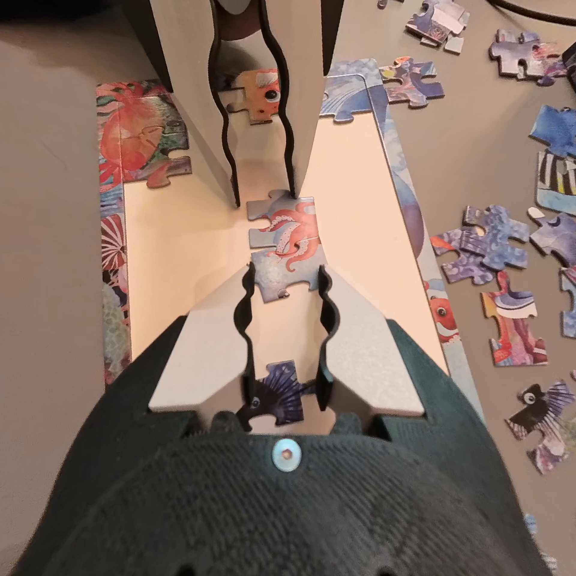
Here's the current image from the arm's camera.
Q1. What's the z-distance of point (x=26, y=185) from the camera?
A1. 16.4 cm

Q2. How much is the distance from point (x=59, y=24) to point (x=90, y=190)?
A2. 15.2 cm

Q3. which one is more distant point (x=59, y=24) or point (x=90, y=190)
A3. point (x=59, y=24)

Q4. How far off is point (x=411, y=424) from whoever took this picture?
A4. 5.9 cm

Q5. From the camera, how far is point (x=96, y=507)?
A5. 4.3 cm

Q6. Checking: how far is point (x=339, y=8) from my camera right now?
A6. 11.0 cm

